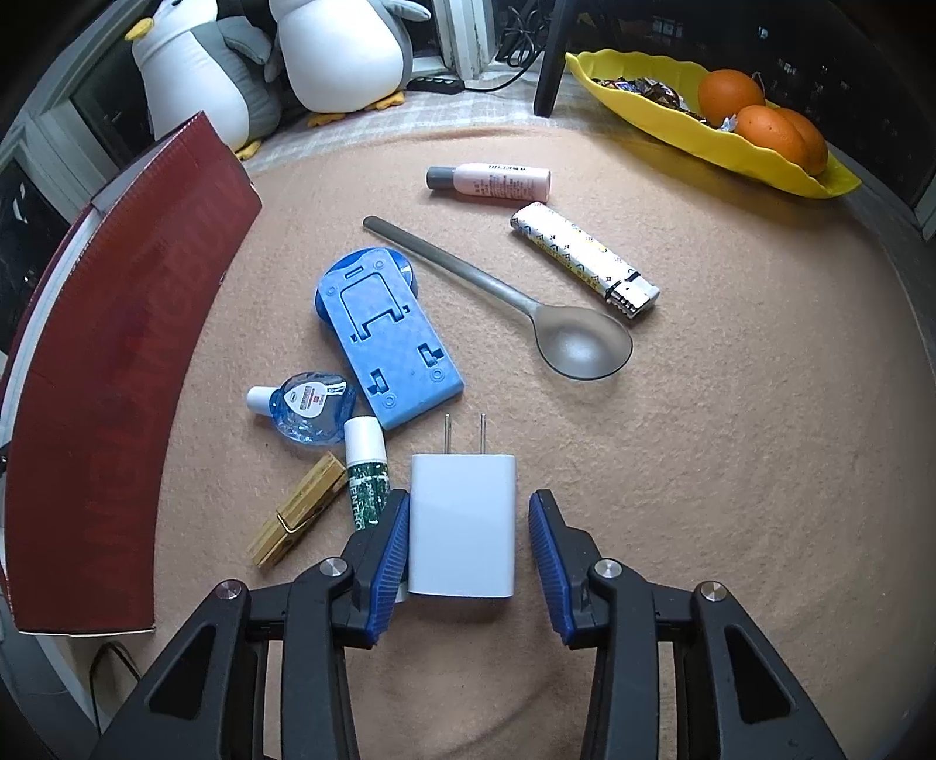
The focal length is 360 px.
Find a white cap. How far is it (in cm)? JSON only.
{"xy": [365, 441], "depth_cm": 13.0}
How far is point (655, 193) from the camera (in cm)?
18.0
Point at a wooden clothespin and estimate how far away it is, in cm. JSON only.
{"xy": [299, 512], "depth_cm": 12.5}
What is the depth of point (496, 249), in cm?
17.2
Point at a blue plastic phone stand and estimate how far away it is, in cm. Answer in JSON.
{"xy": [386, 339], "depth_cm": 14.2}
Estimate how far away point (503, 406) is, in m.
0.143
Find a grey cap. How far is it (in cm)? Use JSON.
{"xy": [441, 178], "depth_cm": 18.1}
